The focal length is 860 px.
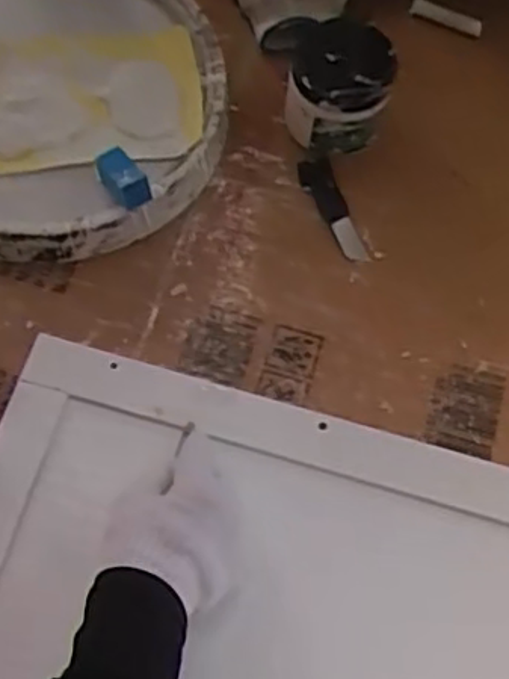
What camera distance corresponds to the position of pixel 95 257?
684 mm

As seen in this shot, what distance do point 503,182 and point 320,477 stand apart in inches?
11.62

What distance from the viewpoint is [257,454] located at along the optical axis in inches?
23.96

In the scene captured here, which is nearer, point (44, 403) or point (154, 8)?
point (44, 403)

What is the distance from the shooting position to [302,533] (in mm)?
588

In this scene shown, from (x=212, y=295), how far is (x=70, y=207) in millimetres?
129

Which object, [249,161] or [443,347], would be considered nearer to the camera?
[443,347]

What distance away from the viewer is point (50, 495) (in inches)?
23.24

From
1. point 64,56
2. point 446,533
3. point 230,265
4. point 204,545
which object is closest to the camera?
point 204,545

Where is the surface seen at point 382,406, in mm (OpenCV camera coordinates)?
(95, 49, 635)

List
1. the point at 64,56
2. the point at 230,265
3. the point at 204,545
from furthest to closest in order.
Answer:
the point at 64,56
the point at 230,265
the point at 204,545

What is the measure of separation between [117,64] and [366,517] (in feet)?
1.435

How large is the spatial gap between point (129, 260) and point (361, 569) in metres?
0.298

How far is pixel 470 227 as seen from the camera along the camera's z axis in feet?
2.236

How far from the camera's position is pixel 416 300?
2.174 feet

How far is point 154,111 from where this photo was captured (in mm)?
720

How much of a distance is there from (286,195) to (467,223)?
145 mm

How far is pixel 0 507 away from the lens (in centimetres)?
58.7

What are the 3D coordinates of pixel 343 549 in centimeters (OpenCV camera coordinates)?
(6.1, 14.4, 58.6)

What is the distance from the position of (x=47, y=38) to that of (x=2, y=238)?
0.223 metres

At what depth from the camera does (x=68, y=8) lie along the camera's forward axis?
78.6 cm

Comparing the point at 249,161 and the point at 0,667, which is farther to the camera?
the point at 249,161

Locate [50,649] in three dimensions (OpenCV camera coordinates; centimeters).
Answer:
(-13.3, 20.2, 55.2)
